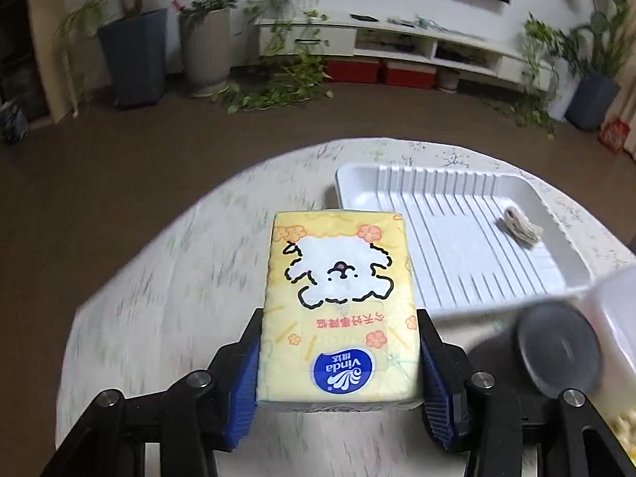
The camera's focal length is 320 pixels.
**Splitting the image down the middle, would the left piece hold less or more of the black cylinder at <559, 354> than the right piece?**
less

**When pixel columns are numbered from the right, which object has the smaller column index, the black cylinder at <559, 354> or the yellow tissue pack?**
the black cylinder

**Suppose a toy car drives from the white ribbed tray at <452, 241> straight to the photo's left side. Does it have to cross the middle of the photo?**
yes

**Taking x to grow rightward, would the offset dx = x_centre - x_object for the white ribbed tray at <452, 241> be positive or negative?**
negative

